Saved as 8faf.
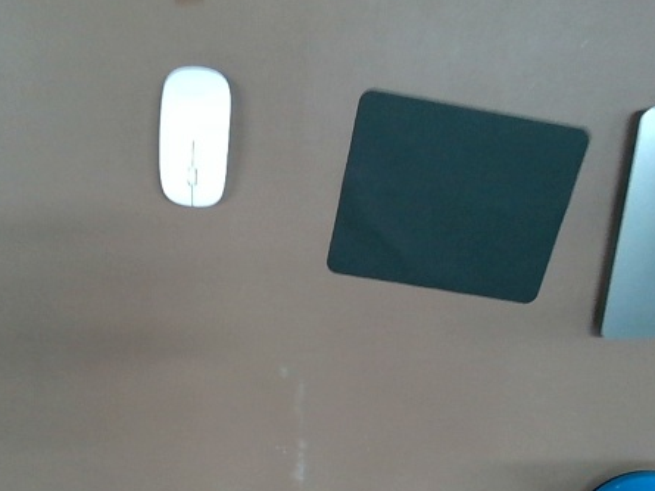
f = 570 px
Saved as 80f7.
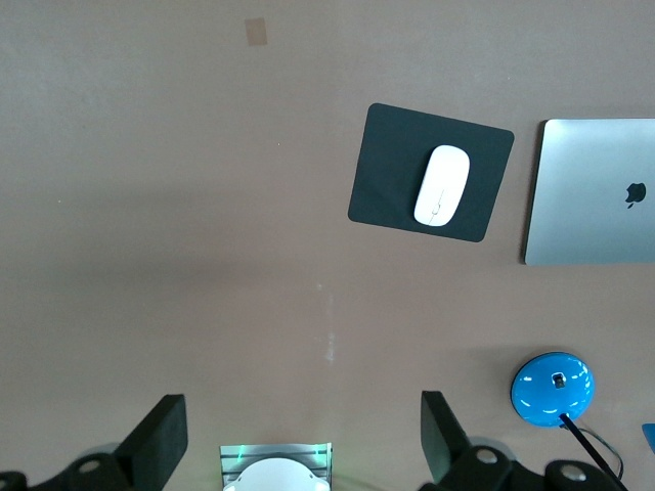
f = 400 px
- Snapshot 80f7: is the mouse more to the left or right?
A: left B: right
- B
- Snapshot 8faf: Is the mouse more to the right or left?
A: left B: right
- A
